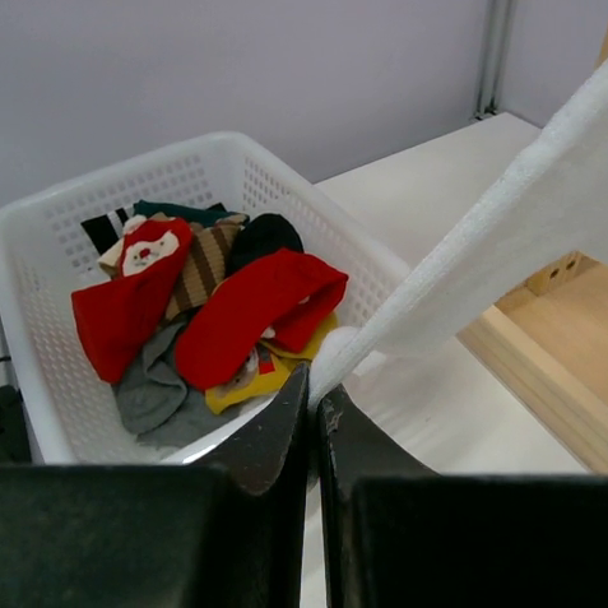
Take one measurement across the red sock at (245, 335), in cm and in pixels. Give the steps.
Real size ≈ 14.3 cm
Endpoints: (203, 389), (310, 255)
Size in pixels = sqrt((310 - 203)^2 + (389 - 255)^2) = 171 px
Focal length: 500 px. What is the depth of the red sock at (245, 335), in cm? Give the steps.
Distance from the camera = focal length * real size / size in pixels = 500 * 14.3 / 171 = 41.8 cm
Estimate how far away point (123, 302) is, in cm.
39.2
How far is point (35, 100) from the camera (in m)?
0.502
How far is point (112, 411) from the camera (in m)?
0.396
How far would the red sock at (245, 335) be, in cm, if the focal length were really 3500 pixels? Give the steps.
Distance from the camera = focal length * real size / size in pixels = 3500 * 14.3 / 171 = 292.7 cm
